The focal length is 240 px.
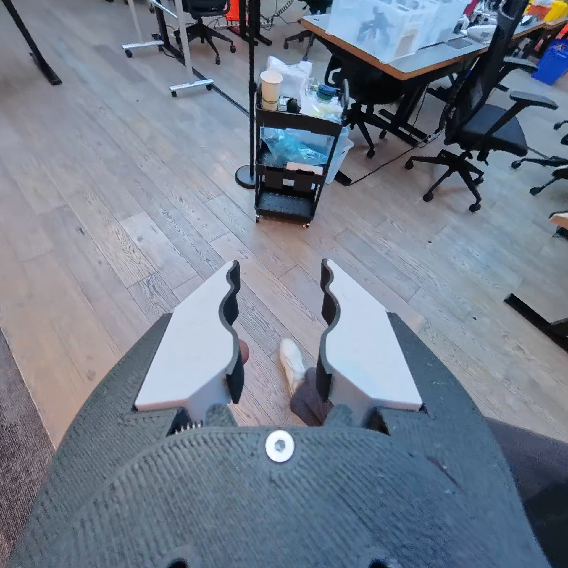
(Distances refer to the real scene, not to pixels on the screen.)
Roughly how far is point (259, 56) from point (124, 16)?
1.79m

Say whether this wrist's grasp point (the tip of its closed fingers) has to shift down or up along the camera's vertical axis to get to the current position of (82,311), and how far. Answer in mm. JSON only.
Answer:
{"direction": "down", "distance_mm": 149}

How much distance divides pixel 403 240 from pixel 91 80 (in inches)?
121.14

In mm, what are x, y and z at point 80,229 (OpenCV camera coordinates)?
(-1195, -318, 1396)

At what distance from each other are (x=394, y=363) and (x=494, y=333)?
1.82m

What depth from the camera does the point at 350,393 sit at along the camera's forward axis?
0.07 meters

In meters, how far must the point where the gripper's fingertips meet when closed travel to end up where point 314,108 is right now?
1.14

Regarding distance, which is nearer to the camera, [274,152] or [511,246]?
[274,152]

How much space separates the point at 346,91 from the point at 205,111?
1.69 m

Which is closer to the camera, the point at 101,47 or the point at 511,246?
the point at 511,246

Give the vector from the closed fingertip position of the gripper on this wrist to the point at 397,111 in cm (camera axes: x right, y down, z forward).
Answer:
(108.0, -162.2, 211.0)

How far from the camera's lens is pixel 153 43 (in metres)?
2.55

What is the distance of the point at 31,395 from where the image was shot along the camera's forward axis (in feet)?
3.22

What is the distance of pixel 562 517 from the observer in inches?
9.05

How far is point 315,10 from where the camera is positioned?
2.88m

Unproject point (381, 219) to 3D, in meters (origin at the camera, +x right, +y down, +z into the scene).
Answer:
(0.722, -0.476, 1.764)

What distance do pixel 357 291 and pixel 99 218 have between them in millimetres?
1820

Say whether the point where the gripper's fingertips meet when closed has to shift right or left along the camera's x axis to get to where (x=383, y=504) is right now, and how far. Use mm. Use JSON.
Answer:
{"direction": "right", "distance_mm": 18}

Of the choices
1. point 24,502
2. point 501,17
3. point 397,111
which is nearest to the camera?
point 24,502

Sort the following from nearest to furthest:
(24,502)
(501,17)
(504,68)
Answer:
(24,502) < (501,17) < (504,68)

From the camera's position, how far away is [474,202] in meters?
2.00

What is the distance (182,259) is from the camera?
138.7cm

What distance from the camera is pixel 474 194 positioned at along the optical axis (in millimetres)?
1877

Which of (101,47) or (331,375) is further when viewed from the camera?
(101,47)

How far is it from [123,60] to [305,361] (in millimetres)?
3436

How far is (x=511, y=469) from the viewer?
398 millimetres

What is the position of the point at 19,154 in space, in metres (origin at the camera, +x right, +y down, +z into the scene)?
(-1.805, -0.882, 1.623)
